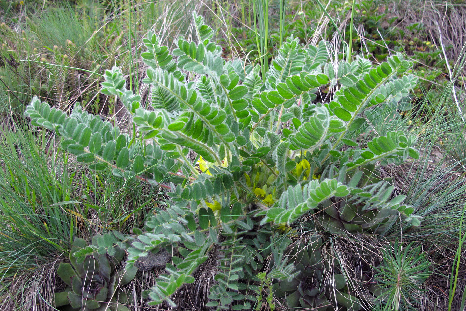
Question: Estimate the camera's range to the small stone near (153,260). Reply in plain English.
Answer: Approximately 0.483 meters.

